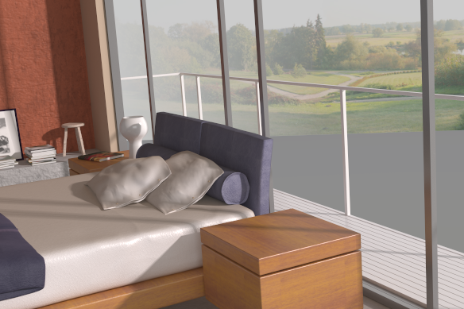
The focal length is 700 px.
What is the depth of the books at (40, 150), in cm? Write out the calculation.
Edge pixels: (23, 151), (55, 149)
True size ≈ 33.7 cm
Size in the image = √((55 - 23)² + (151 - 149)²) = 32 px
Depth = focal length · true size / size in the image = 700 · 33.7 / 32 = 737.2 cm
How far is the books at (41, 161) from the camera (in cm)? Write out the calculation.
Edge pixels: (28, 162), (56, 159)
True size ≈ 29.9 cm
Size in the image = √((56 - 28)² + (162 - 159)²) = 28 px
Depth = focal length · true size / size in the image = 700 · 29.9 / 28 = 747.5 cm
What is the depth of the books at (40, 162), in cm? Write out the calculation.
Edge pixels: (28, 163), (56, 161)
True size ≈ 29.2 cm
Size in the image = √((56 - 28)² + (163 - 161)²) = 28 px
Depth = focal length · true size / size in the image = 700 · 29.2 / 28 = 730.0 cm
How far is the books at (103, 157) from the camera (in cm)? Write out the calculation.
Edge pixels: (77, 156), (124, 156)
True size ≈ 38.2 cm
Size in the image = 124 - 77 = 47 px
Depth = focal length · true size / size in the image = 700 · 38.2 / 47 = 568.9 cm
